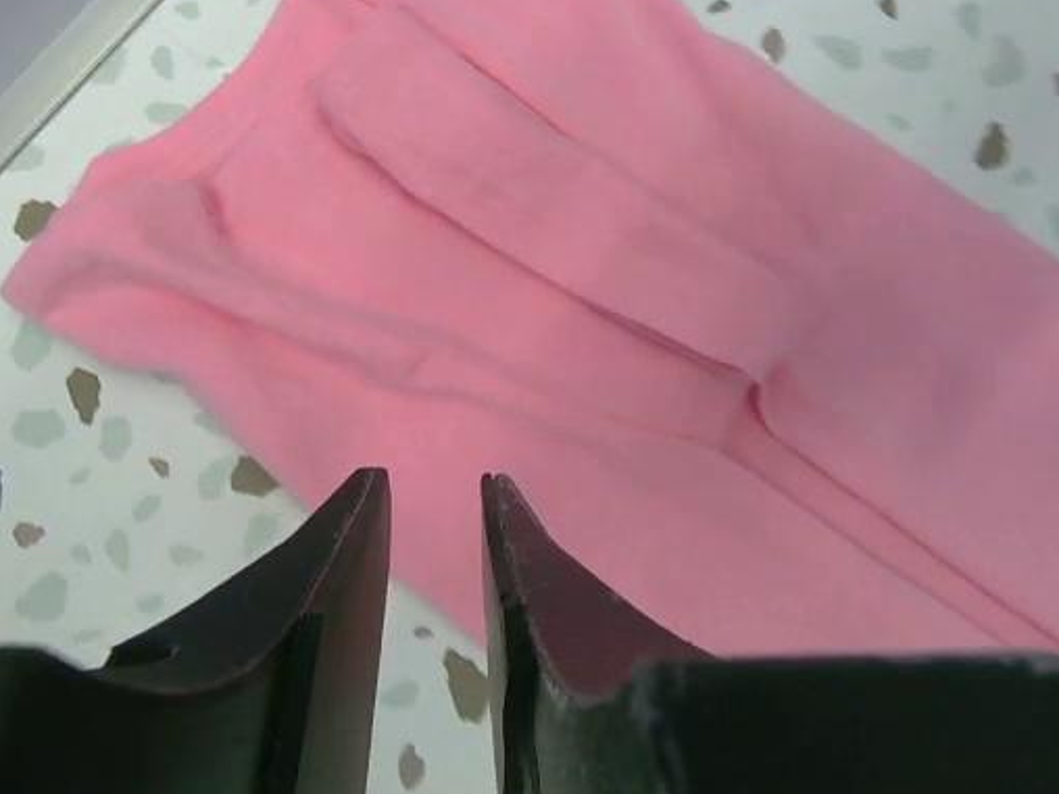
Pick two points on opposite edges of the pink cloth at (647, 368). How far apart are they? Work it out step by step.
True size ≈ 22.8 cm
Edge pixels: (464, 624), (829, 114)
Size in the image = √((829 − 464)² + (624 − 114)²) = 627 px
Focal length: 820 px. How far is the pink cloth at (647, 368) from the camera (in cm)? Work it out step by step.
Distance from the camera = focal length × true size ÷ size in the image = 820 × 22.8 ÷ 627 = 29.8 cm
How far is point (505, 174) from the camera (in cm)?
28.9
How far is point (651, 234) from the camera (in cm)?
28.9
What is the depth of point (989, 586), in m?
0.28
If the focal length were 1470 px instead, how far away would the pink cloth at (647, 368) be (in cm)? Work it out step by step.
Distance from the camera = focal length × true size ÷ size in the image = 1470 × 22.8 ÷ 627 = 53.5 cm
